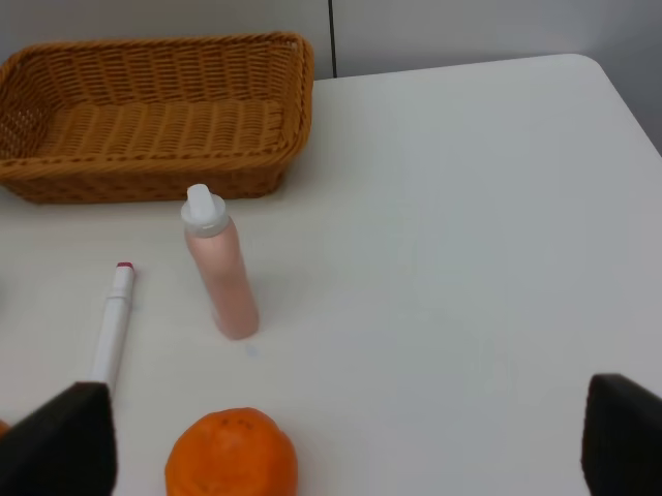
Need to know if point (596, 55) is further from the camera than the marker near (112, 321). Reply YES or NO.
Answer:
YES
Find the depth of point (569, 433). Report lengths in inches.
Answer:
Somewhere near 15.3 inches.
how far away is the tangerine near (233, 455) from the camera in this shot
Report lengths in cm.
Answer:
Looks like 33.8 centimetres.
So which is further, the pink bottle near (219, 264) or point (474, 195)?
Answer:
Point (474, 195), it's more distant.
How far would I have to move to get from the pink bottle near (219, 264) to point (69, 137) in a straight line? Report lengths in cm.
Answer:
It comes to 34.2 centimetres.
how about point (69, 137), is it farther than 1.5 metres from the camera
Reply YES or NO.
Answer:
NO
